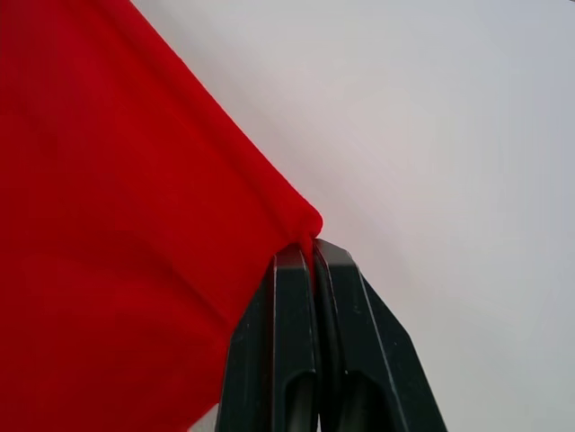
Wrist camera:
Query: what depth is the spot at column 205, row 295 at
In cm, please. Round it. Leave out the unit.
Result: 10
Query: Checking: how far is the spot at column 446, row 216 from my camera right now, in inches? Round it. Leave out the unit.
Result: 6
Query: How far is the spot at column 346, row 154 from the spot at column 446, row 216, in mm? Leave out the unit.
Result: 55
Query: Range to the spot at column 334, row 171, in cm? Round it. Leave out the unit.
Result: 17
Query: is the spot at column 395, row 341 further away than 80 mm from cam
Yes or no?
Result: No
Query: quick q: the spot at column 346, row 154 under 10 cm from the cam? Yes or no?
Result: No
